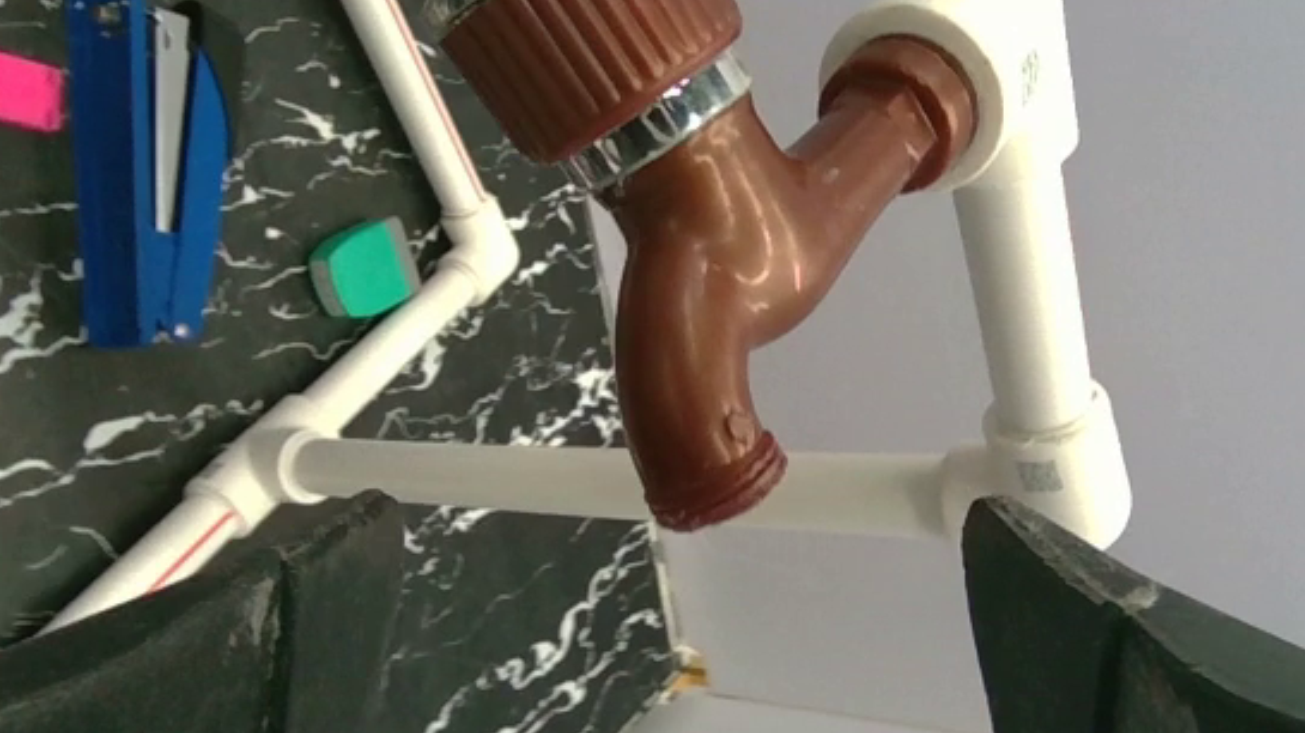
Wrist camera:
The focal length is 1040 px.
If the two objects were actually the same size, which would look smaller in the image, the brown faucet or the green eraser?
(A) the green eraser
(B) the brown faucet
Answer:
(A) the green eraser
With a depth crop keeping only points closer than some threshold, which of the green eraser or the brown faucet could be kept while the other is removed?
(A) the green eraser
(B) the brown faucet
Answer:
(B) the brown faucet
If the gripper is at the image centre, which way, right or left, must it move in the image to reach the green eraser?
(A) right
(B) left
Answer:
(B) left
